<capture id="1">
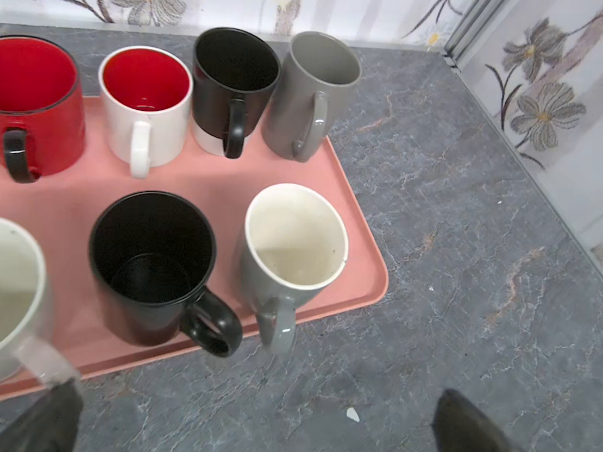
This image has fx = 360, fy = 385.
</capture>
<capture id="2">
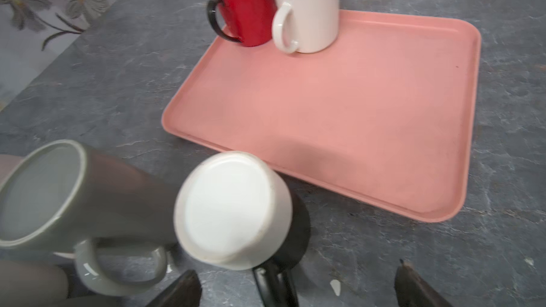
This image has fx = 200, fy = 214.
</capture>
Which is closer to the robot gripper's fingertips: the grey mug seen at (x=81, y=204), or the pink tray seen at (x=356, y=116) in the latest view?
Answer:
the grey mug
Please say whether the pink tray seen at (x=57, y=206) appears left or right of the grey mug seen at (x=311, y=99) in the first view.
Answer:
left
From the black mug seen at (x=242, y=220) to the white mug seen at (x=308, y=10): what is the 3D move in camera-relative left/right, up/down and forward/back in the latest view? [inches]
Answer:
right by 1.8 inches, then up by 8.2 inches, then forward by 5.0 inches
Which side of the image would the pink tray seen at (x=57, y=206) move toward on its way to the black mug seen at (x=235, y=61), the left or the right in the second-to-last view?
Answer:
right
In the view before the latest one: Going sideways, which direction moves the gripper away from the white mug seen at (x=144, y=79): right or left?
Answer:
right
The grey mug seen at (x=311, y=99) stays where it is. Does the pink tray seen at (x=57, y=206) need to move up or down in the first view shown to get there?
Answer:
up
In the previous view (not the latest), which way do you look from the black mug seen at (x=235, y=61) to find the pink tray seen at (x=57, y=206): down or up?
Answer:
down
